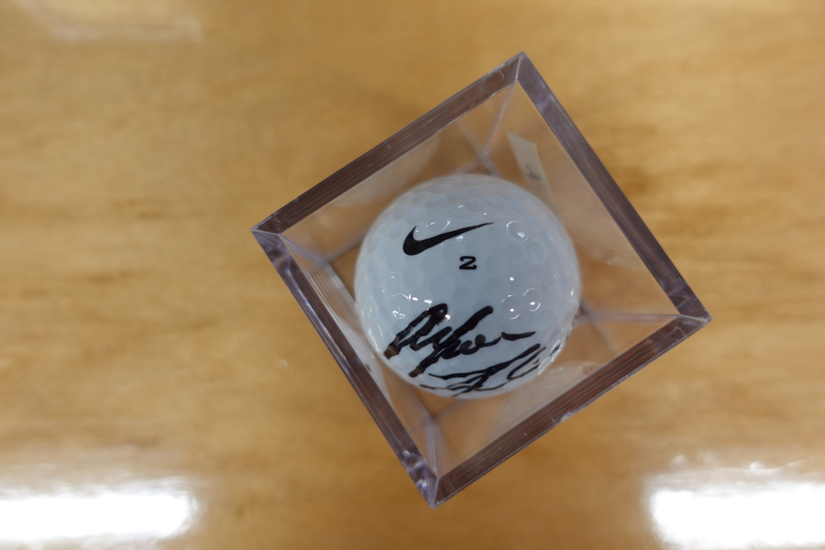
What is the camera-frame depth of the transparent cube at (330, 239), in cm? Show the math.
Opposite edges: (340, 368), (617, 183)
True size across the line of sight ≈ 6.5 cm
Apparent size = √((617 − 340)² + (368 − 183)²) = 333 px
Focal length ≈ 550 px
Distance = focal length × true size ÷ apparent size = 550 × 6.5 ÷ 333 = 10.7 cm
